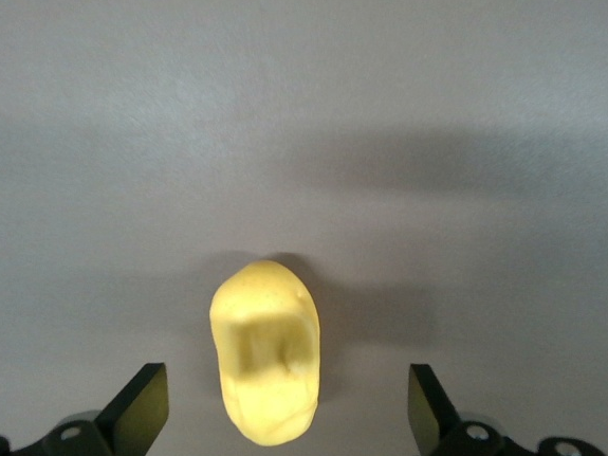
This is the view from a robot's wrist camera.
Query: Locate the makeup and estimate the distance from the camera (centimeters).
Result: No makeup in this image.
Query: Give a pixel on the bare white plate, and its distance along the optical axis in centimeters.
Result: No bare white plate in this image.
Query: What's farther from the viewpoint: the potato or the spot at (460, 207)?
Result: spot at (460, 207)
